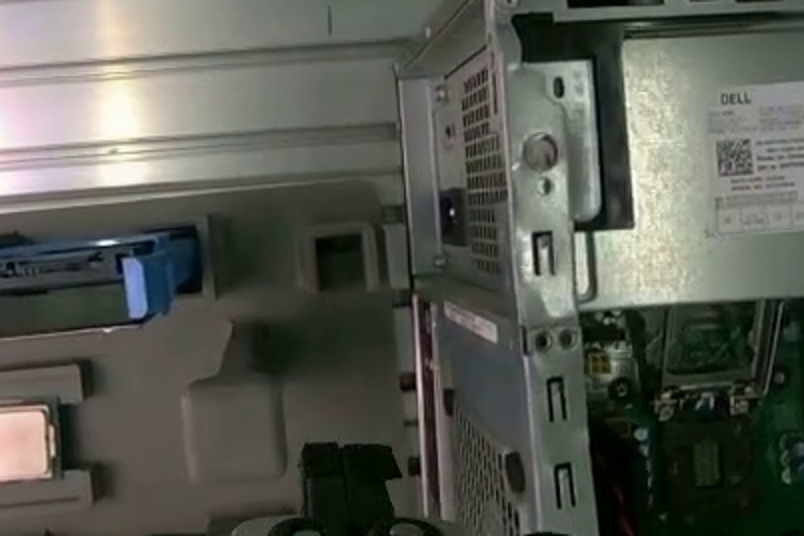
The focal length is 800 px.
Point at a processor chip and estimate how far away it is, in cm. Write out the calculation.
Pixel: (19, 431)
Opposite edges: (18, 403), (18, 481)
Size in pixels = 481 - 403 = 78 px
Actual size ≈ 3.5 cm
Depth = focal length * actual size / size in pixels = 800 * 3.5 / 78 = 35.9 cm
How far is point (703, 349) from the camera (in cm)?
36.2
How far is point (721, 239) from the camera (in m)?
0.22
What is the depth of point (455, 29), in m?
0.27
